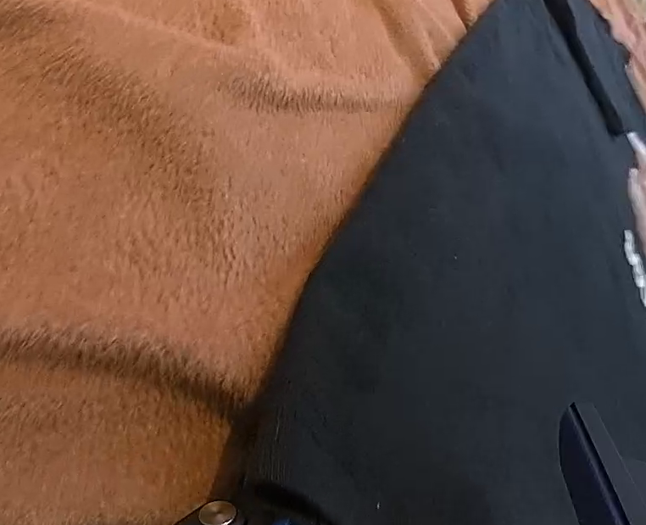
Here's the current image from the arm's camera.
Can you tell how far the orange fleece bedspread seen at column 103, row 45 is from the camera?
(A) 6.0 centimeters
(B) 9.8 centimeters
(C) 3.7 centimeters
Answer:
B
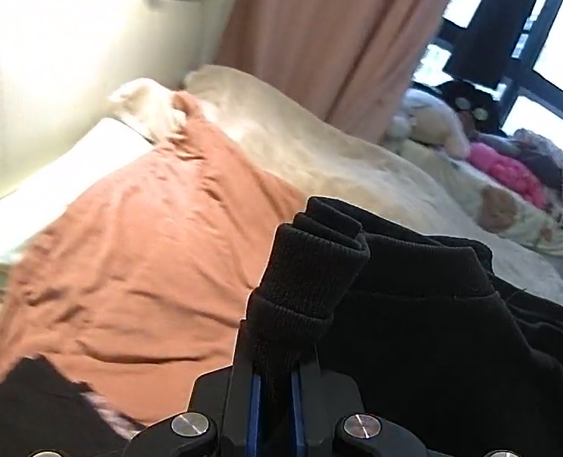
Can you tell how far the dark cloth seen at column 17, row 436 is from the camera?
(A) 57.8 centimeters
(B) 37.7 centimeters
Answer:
B
